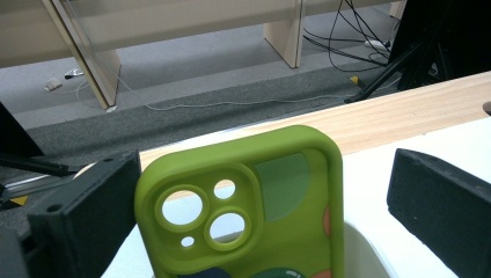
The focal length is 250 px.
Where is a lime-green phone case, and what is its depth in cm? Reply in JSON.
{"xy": [280, 165], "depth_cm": 8.1}
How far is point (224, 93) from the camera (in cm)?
155.0
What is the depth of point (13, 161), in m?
0.96
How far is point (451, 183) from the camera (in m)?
0.07
